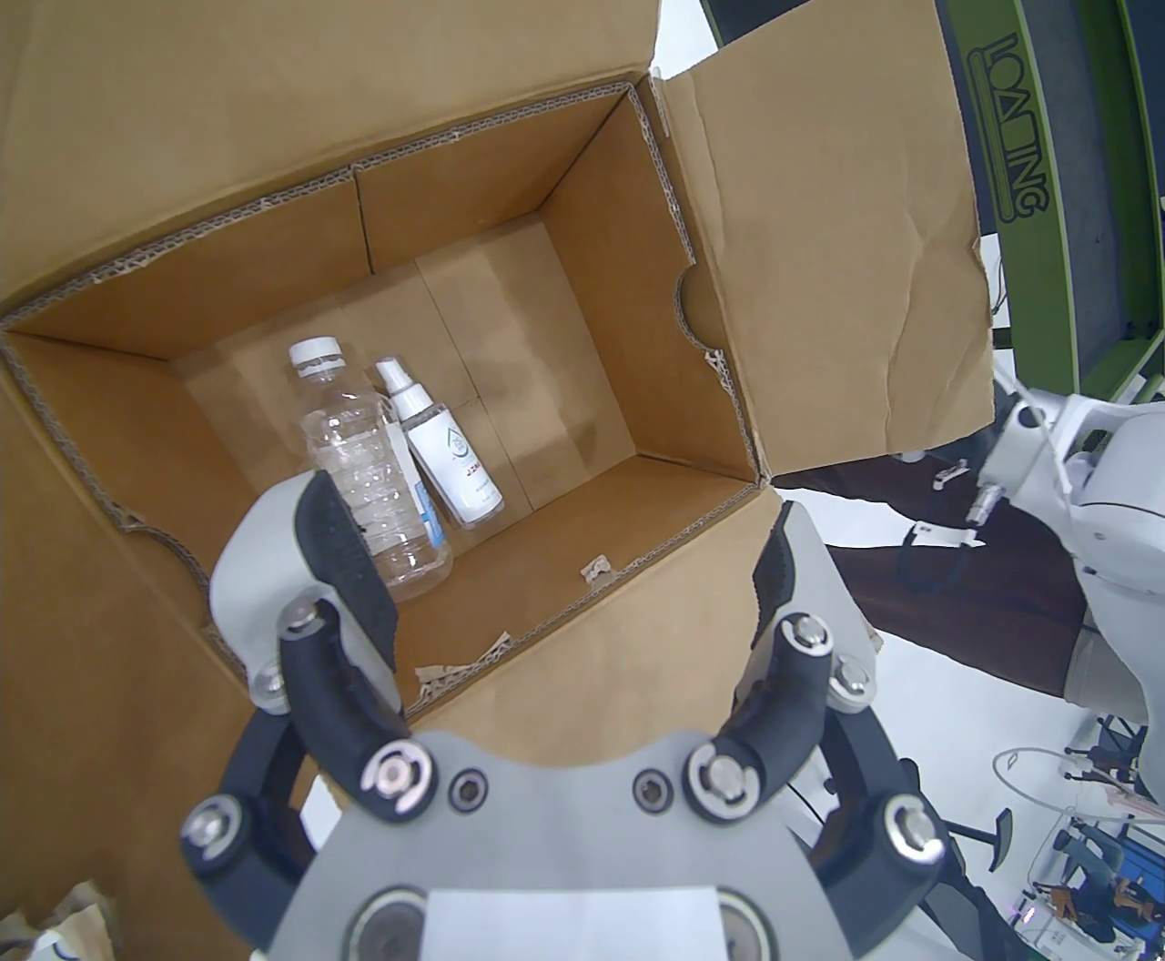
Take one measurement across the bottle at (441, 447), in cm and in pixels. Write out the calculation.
Real span ≈ 13.9 cm
Opposite edges: (385, 358), (486, 520)
Span in pixels = √((486 − 385)² + (520 − 358)²) = 191 px
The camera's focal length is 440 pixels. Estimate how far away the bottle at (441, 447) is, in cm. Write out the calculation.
Distance from the camera = focal length × real span / span in pixels = 440 × 13.9 / 191 = 32.0 cm
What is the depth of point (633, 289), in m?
0.291
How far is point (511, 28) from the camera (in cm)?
16.1
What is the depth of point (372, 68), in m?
0.148
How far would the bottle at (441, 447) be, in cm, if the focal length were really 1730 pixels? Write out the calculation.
Distance from the camera = focal length × real span / span in pixels = 1730 × 13.9 / 191 = 125.9 cm
